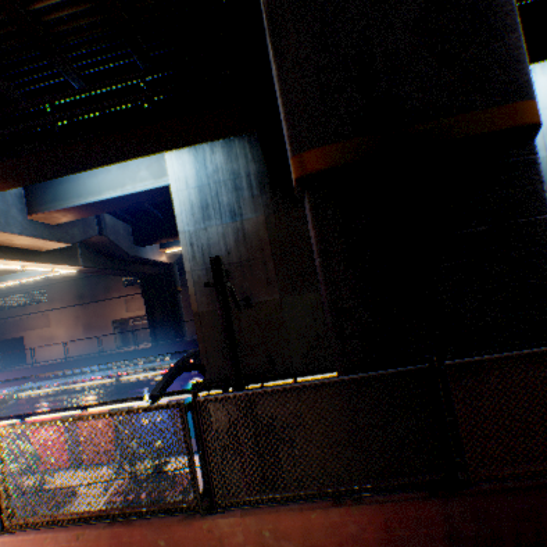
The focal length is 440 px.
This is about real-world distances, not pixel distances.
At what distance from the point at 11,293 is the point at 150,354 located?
3236cm

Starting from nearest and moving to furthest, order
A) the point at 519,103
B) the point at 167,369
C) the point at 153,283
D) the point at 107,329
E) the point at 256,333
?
the point at 519,103
the point at 256,333
the point at 167,369
the point at 153,283
the point at 107,329

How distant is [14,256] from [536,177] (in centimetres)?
1802

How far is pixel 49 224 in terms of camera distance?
1792 centimetres

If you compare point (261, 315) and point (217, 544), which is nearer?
point (217, 544)

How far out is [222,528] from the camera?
462 cm

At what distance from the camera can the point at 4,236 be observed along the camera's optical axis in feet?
50.6

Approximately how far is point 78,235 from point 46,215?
3.49m

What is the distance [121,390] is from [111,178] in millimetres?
16819

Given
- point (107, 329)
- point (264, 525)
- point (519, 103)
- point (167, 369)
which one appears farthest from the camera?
point (107, 329)

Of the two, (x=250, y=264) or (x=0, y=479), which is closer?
(x=0, y=479)

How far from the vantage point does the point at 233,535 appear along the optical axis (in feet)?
15.1

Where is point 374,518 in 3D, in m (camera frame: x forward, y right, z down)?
(4.55, 0.97, 2.45)

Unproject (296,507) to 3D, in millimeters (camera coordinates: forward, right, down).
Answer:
(4610, 208, 2420)

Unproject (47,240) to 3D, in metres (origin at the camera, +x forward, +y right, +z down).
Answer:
(17.65, -9.50, -1.34)

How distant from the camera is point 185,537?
15.2ft

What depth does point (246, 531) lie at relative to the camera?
4.61m

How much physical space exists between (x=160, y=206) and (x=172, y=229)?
195 centimetres

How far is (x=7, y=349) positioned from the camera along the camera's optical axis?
52036 mm

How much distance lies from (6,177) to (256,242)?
8.20 metres

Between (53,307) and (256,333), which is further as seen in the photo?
(53,307)

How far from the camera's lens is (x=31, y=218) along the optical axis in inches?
664

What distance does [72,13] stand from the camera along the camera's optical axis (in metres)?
8.68
